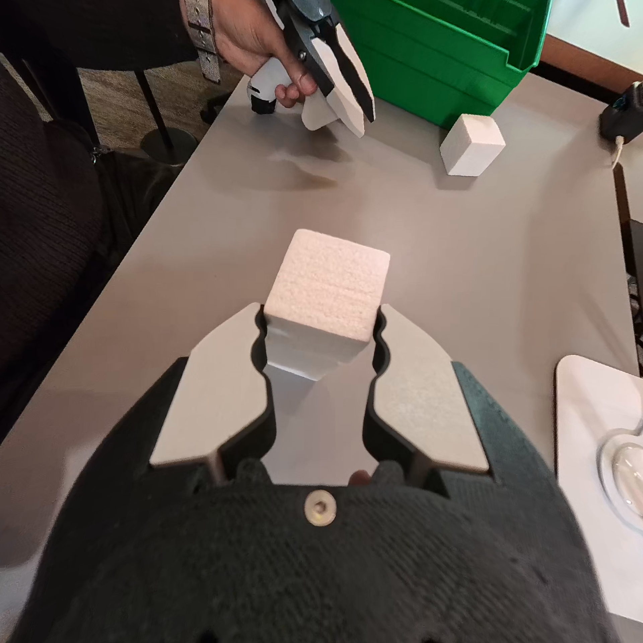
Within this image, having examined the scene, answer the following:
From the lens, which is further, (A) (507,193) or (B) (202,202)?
(A) (507,193)

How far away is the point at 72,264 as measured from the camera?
10.57 inches

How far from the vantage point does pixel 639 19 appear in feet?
1.784

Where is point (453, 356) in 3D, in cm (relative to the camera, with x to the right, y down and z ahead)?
(14.0, 3.7, 28.7)

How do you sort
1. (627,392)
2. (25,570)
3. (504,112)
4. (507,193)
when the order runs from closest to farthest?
1. (25,570)
2. (627,392)
3. (507,193)
4. (504,112)

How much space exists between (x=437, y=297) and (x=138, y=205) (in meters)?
0.400

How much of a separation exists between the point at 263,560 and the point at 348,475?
0.216 m

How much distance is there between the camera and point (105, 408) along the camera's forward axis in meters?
0.221

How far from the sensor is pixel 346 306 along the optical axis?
122 mm

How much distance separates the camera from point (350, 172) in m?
0.346

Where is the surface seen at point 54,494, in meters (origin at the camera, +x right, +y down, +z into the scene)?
(-0.197, 0.128, 0.199)

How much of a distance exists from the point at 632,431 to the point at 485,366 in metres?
0.171

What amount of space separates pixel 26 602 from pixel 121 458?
0.811 ft

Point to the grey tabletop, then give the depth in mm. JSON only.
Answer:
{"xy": [487, 261], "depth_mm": 336}

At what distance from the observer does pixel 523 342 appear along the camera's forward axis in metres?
0.307

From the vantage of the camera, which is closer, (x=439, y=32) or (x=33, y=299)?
(x=33, y=299)

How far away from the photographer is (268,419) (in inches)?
2.85

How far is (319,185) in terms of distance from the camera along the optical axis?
13.07 inches

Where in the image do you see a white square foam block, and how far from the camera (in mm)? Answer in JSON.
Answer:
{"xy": [327, 289], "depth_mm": 124}
